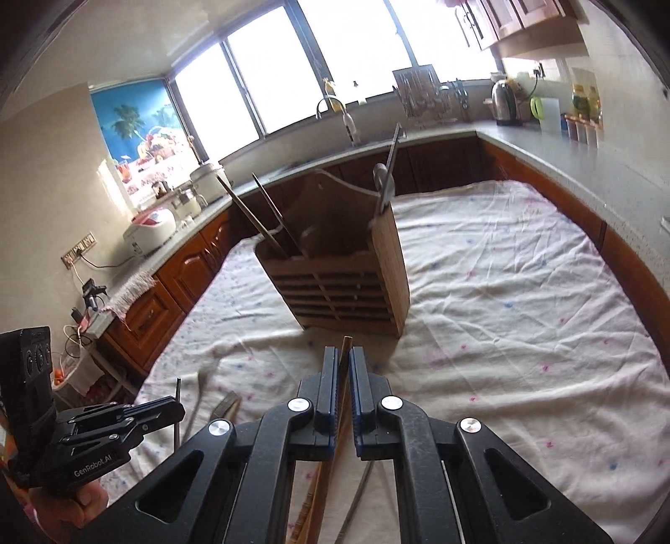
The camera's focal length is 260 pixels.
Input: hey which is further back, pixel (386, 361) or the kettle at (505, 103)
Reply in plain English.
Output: Between pixel (386, 361) and the kettle at (505, 103), the object deeper in the scene is the kettle at (505, 103).
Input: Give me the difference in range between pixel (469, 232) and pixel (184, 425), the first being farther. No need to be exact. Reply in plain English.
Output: The distance from the camera to pixel (469, 232) minus the distance to pixel (184, 425) comes out to 122 mm.
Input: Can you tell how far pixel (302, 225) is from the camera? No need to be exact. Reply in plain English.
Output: The distance between the lens and pixel (302, 225) is 304 mm.
